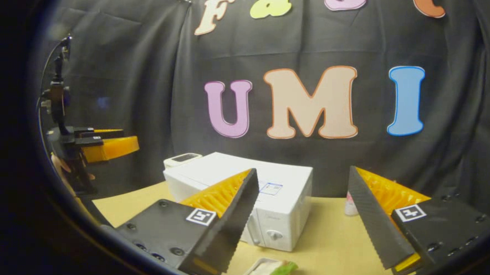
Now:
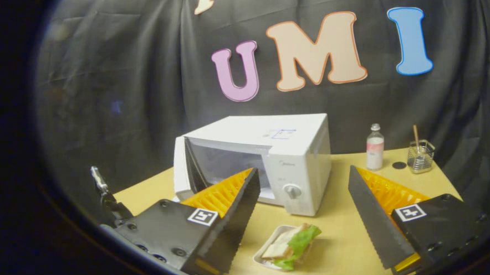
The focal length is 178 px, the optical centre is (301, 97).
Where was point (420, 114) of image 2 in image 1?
[402, 169]
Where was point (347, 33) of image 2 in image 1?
[345, 90]
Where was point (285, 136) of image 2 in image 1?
[271, 192]
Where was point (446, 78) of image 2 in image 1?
[433, 138]
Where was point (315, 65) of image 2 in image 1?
[307, 118]
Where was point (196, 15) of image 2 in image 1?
[196, 36]
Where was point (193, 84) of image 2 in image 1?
[183, 109]
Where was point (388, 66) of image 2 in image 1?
[380, 125]
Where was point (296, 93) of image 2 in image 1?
[285, 141]
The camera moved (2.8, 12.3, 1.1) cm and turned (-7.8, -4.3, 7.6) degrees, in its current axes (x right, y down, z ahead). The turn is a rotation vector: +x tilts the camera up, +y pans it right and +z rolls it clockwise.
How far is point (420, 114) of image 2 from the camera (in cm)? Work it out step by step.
Same point in image 1: (402, 169)
Lens distortion: too large to triangulate
Depth ≈ 57.4 cm
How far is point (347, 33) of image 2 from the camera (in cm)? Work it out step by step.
Same point in image 1: (345, 90)
Lens distortion: too large to triangulate
Depth ≈ 59.9 cm
